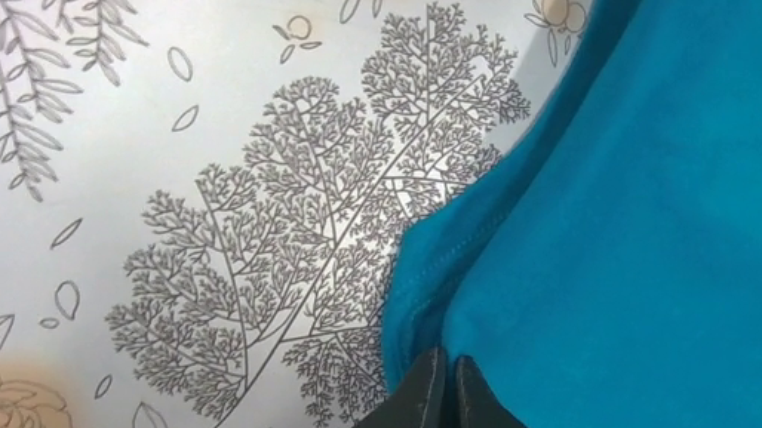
sideways offset the teal cloth at pixel (x=690, y=282) vs gripper
Give it in centimetres.
Right: 8.2 cm
Is the teal cloth at pixel (x=690, y=282) beyond where the jaws end up after a 10 cm advance along their pointing direction?
No
